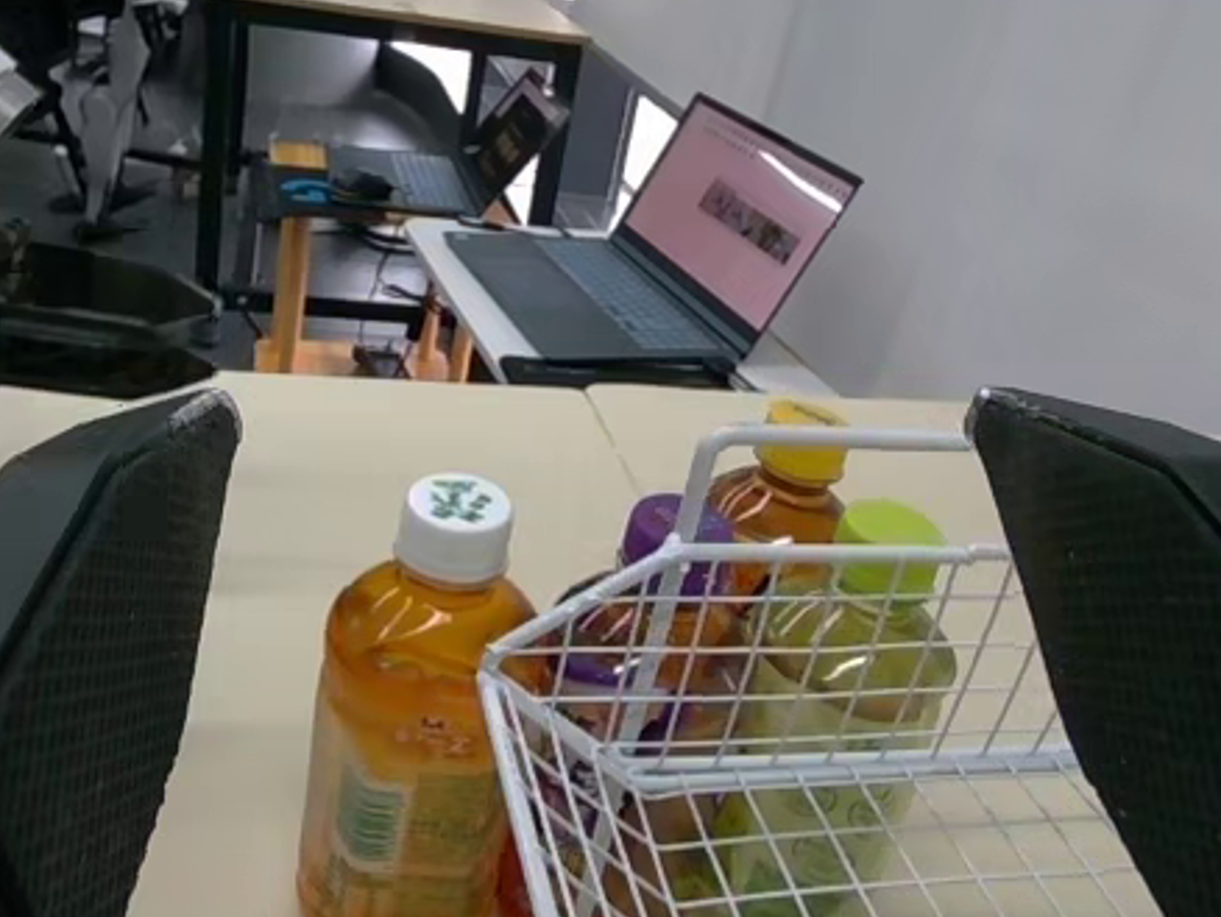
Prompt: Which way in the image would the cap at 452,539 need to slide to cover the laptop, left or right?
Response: right

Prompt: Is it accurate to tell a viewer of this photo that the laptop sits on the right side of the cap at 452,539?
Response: yes

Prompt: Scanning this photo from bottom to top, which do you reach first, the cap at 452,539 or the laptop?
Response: the cap

